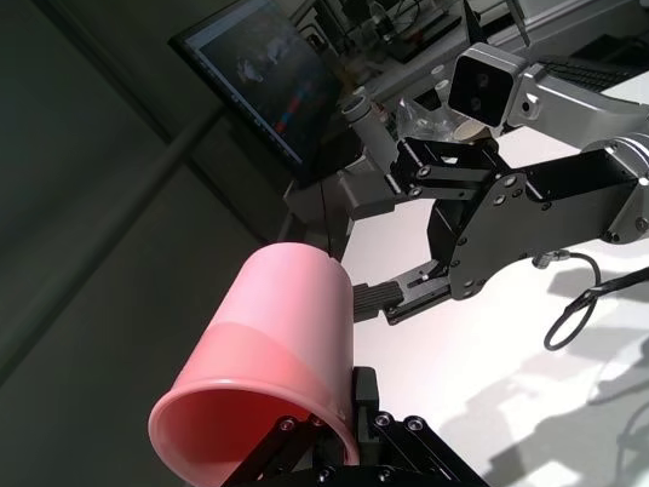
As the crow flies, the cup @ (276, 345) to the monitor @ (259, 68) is 108.7 cm.
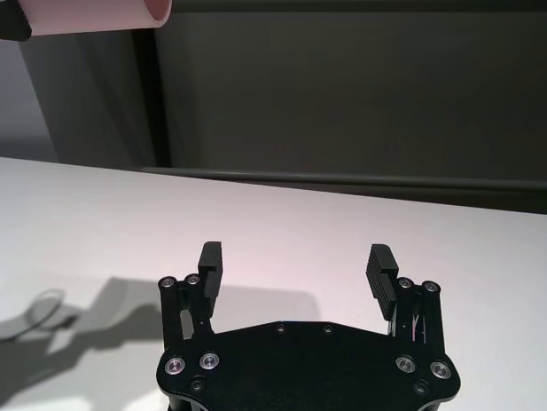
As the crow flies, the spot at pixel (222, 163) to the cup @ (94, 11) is 84.1 cm.
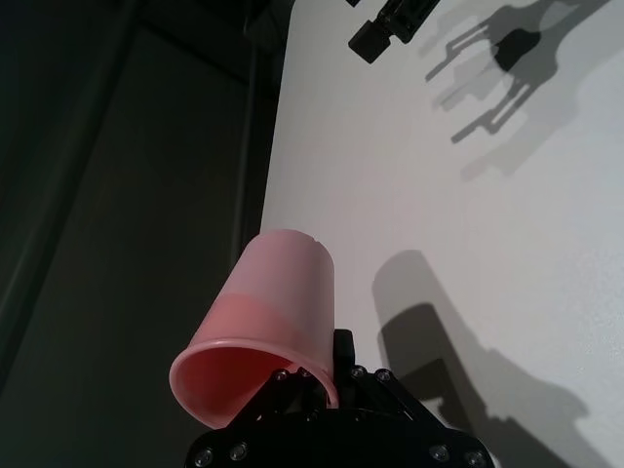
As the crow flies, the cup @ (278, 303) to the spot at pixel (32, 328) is 75.6 cm.
